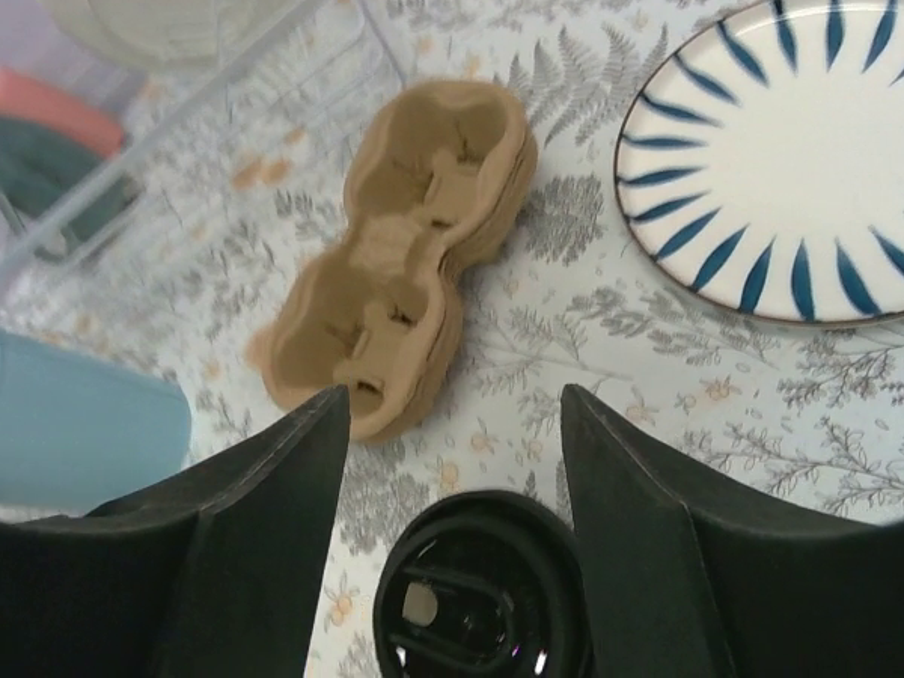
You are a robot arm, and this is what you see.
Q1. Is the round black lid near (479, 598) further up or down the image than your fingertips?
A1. In the image, the round black lid near (479, 598) appears further down.

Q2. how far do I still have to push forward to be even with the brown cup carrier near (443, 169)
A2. The brown cup carrier near (443, 169): 241 mm.

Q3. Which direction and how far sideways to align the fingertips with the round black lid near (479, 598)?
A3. 9 mm right to line up with the round black lid near (479, 598).

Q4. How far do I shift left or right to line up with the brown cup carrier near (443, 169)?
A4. It comes to 9 mm left.

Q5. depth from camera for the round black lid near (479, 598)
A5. 202 mm.

